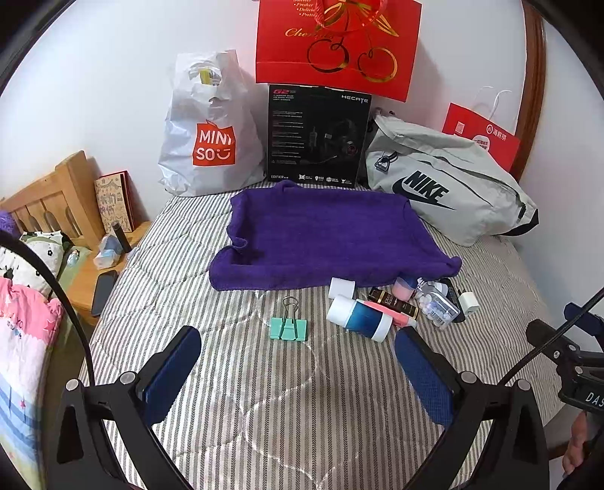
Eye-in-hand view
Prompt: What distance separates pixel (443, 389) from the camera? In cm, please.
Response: Looks like 6.1 centimetres.

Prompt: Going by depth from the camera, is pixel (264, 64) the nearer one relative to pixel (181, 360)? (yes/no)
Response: No.

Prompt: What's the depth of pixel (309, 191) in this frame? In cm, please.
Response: 43.3 centimetres.

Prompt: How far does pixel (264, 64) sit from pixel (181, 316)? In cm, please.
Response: About 46.0 centimetres, straight-line.

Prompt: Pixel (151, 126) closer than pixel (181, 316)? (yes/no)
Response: No.

